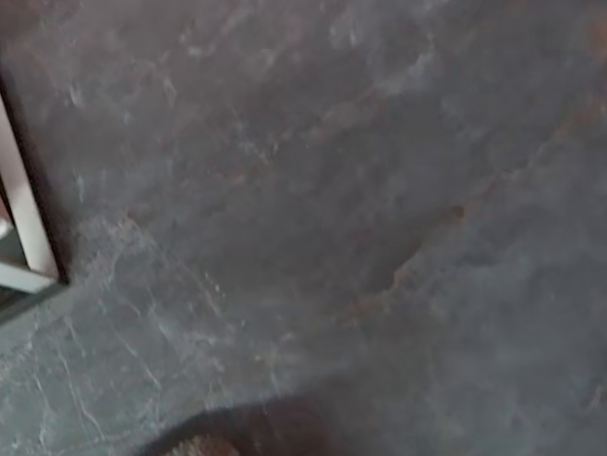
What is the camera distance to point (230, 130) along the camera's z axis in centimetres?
25.6

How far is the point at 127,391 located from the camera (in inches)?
9.46

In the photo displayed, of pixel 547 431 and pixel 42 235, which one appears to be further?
pixel 42 235

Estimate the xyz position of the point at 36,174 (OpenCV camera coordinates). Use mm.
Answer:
(-120, -23, 265)

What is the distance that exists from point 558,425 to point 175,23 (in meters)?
0.191

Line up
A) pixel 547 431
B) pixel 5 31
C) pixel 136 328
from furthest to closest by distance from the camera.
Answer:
1. pixel 5 31
2. pixel 136 328
3. pixel 547 431

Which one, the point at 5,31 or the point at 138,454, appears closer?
the point at 138,454

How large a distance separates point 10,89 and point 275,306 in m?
0.161

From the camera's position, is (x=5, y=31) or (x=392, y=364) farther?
(x=5, y=31)

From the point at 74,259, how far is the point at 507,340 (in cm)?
15.7

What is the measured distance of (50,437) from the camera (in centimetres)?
24.1

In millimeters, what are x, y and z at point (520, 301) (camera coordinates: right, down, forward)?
(61, 21, 231)

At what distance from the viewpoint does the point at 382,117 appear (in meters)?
0.249

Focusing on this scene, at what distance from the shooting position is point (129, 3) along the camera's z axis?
27.6 centimetres

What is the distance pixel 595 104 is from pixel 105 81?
0.577 ft

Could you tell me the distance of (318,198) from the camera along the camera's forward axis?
24.6 cm

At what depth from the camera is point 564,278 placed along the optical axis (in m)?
0.231

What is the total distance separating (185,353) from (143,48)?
0.413ft

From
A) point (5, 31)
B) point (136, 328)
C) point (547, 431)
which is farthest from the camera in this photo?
point (5, 31)

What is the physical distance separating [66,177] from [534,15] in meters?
0.181

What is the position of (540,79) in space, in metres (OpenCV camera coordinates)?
(0.071, -0.046, 0.244)

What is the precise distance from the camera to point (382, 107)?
24.9 cm

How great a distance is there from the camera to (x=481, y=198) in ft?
0.784
